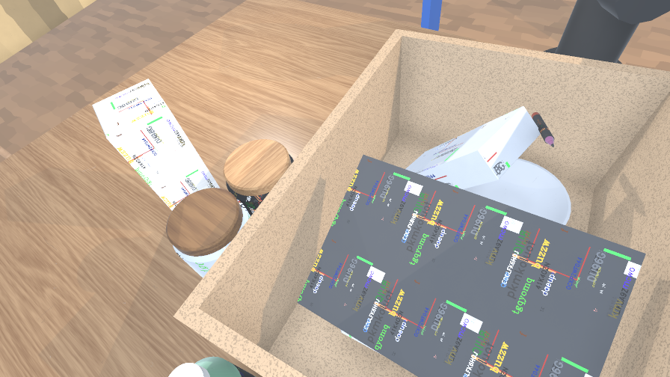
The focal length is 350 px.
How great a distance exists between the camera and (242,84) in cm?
70.0

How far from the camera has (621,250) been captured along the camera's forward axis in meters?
0.23

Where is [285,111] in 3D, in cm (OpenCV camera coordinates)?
(-9.1, -14.2, 63.3)

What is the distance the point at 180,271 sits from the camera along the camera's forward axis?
1.508ft

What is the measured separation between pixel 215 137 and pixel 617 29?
0.62 meters

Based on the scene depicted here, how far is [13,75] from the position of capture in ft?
6.93

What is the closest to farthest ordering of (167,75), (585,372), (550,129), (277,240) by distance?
(585,372)
(277,240)
(550,129)
(167,75)

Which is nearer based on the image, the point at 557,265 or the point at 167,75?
the point at 557,265

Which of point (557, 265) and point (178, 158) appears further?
point (178, 158)

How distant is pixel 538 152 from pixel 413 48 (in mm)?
214

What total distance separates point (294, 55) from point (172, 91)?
10.44 inches

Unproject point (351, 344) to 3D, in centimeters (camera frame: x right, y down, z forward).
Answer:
(1.8, 17.0, 37.6)

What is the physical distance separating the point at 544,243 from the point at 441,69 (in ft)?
0.87

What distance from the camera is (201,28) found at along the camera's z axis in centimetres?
218.5

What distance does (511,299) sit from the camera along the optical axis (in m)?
0.25

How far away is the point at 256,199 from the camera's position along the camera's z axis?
1.296 ft

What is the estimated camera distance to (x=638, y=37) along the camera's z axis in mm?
1588
